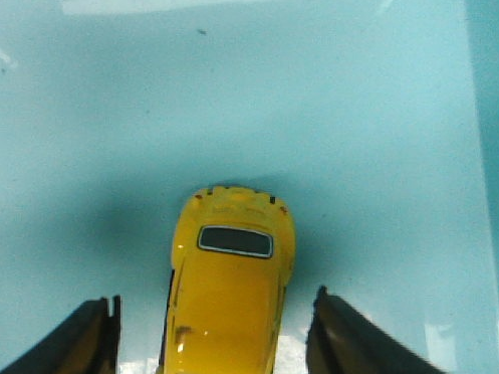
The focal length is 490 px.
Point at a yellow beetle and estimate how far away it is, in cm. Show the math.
Pixel: (233, 244)
Endpoints: (167, 315), (278, 331)
Size in the image = √((278 − 167)² + (331 − 315)²) = 112 px
Physical size ≈ 3.8 cm
Depth = focal length × physical size ÷ size in the image = 490 × 3.8 ÷ 112 = 16.6 cm
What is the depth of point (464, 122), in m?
0.200
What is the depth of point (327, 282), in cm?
20.1
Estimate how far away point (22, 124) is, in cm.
20.5
